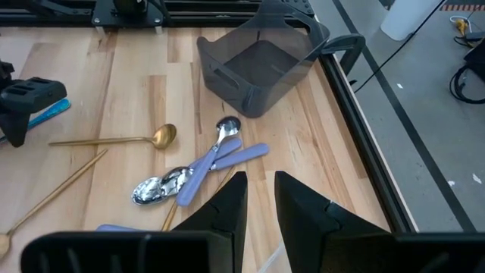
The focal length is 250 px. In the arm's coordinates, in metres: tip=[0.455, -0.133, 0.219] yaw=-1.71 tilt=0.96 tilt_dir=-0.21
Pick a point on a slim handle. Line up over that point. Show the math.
Slim handle: pixel (189, 189)
Where the gripper would land: (231, 258)
Error right in the picture ≈ -0.056 m
Error up in the picture ≈ 0.072 m
Picture right, in the arm's axes = (cos(yaw), sin(yaw)) = (cos(-1.71), sin(-1.71)) = (-0.139, -0.990)
Picture up, in the arm's axes = (-sin(yaw), cos(yaw)) = (0.990, -0.139)
Move = error right × picture right + error up × picture up = -0.056 × (-0.139, -0.990) + 0.072 × (0.990, -0.139) = (0.079, 0.045) m
Target = tip + move = (0.455, -0.133) + (0.079, 0.045) = (0.534, -0.088) m
Distance to move = √(0.079² + 0.045²) = 0.091 m
Lined up before moving (within 0.02 m)? 0.091 ≥ 0.02, so no
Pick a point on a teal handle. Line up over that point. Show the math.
Teal handle: pixel (46, 116)
Where the gripper would land: (231, 258)
Error right in the picture ≈ -0.277 m
Error up in the picture ≈ 0.178 m
Picture right, in the arm's axes = (cos(yaw), sin(yaw)) = (cos(-1.71), sin(-1.71)) = (-0.139, -0.990)
Picture up, in the arm's axes = (-sin(yaw), cos(yaw)) = (0.990, -0.139)
Move = error right × picture right + error up × picture up = -0.277 × (-0.139, -0.990) + 0.178 × (0.990, -0.139) = (0.215, 0.249) m
Target = tip + move = (0.455, -0.133) + (0.215, 0.249) = (0.670, 0.116) m
Distance to move = √(0.215² + 0.249²) = 0.329 m
Lined up before moving (within 0.02 m)? 0.329 ≥ 0.02, so no
